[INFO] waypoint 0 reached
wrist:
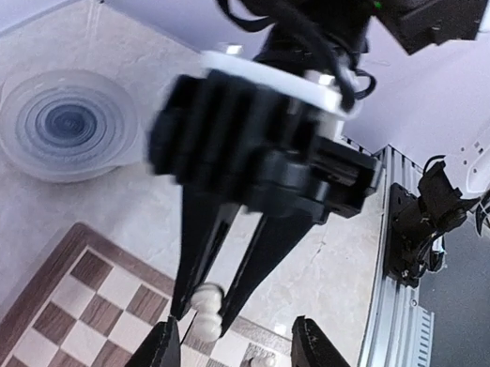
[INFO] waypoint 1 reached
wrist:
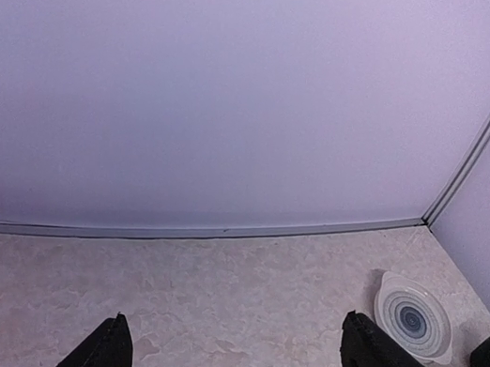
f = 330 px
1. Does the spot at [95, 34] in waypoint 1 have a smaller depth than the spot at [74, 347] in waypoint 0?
no
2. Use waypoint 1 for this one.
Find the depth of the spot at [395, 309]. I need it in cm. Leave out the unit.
55.2
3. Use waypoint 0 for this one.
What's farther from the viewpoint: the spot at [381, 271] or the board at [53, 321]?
spot at [381, 271]
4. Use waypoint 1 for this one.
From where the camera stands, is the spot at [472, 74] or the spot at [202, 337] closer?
spot at [202, 337]
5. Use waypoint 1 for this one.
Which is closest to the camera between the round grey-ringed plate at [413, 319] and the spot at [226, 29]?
spot at [226, 29]
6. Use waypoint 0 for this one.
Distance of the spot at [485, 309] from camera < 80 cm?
yes
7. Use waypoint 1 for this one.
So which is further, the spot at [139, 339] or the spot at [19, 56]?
spot at [139, 339]
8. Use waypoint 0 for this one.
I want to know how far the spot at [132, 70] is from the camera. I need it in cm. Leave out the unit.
48.7
